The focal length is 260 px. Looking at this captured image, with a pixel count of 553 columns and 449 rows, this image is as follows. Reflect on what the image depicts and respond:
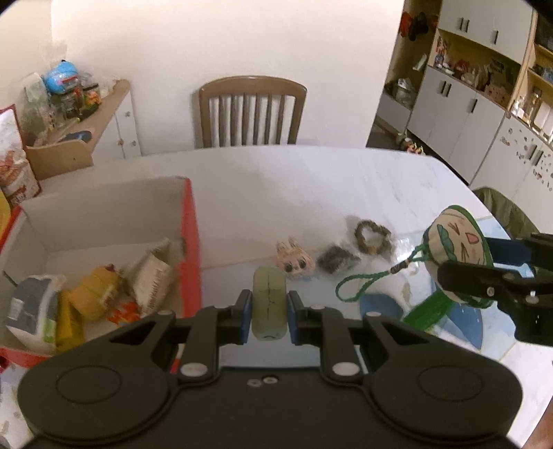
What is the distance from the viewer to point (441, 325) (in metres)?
0.285

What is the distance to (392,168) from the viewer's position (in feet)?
1.793

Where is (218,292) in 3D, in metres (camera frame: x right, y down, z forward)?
(-0.064, 0.069, 0.298)

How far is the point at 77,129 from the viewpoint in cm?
51.6

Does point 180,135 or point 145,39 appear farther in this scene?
point 180,135

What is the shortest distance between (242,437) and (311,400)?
0.73 inches

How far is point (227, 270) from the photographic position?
322 millimetres

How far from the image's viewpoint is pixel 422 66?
1799mm

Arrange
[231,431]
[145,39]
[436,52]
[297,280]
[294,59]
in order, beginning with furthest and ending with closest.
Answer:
[436,52]
[294,59]
[145,39]
[297,280]
[231,431]

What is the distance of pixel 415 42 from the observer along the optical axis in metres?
1.836

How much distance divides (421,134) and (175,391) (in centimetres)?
271.6

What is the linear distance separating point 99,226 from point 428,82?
269.2 cm

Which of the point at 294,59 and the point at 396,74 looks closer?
the point at 294,59

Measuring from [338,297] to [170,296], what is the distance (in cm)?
20.3

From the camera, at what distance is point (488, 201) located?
0.549 metres

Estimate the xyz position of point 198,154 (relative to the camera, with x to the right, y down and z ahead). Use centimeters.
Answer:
(-15.0, -16.6, 49.3)

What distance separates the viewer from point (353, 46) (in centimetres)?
92.0

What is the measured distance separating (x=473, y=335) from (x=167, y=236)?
0.470 m

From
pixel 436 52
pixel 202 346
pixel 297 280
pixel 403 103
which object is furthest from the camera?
pixel 403 103

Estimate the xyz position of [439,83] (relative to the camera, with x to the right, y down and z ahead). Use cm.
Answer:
(152.7, -138.5, 167.3)

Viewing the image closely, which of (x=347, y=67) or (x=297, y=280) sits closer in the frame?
(x=297, y=280)

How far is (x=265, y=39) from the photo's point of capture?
82.7 cm

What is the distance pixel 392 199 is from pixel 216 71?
870mm
